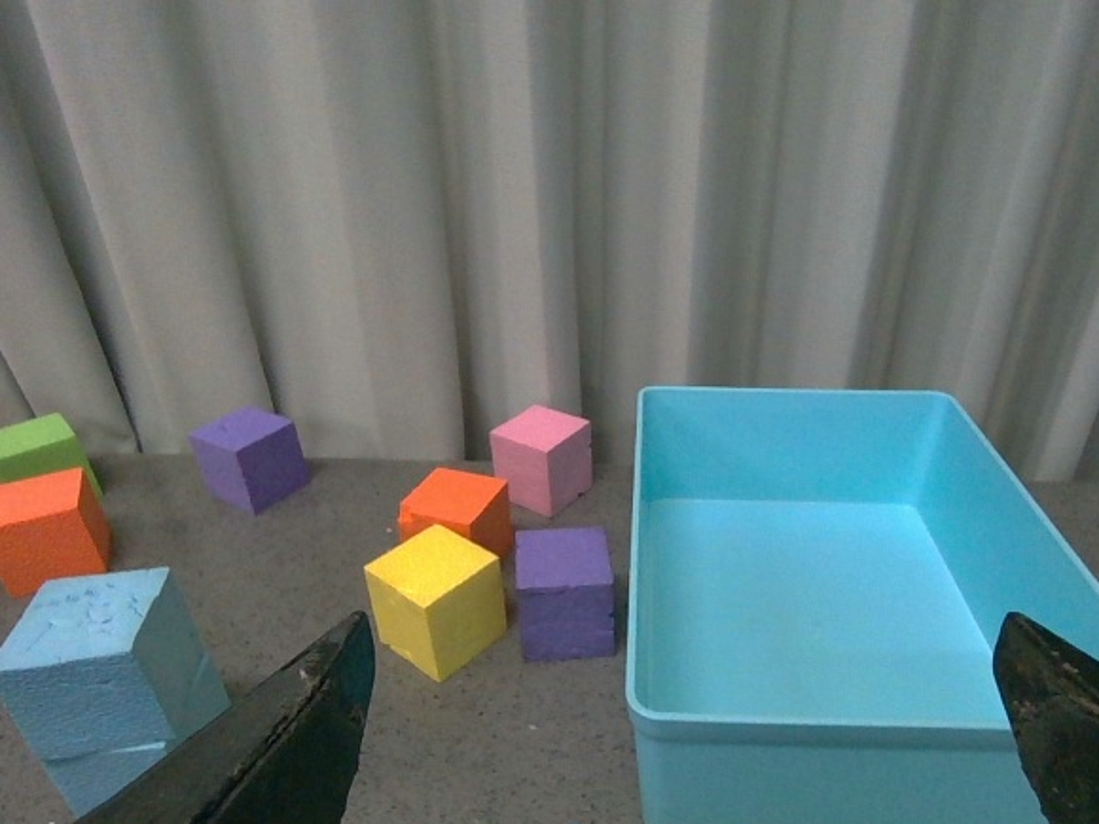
<question>In this picture, how far from the camera is the smooth block seen at 251,453?
1. 0.959 m 2. 1.544 m 3. 0.596 m 4. 2.485 m</question>
<answer>3.</answer>
<question>Determine the physical width of the smooth block seen at 251,453.
1. 0.055 m 2. 0.080 m 3. 0.037 m 4. 0.025 m</question>
<answer>2.</answer>
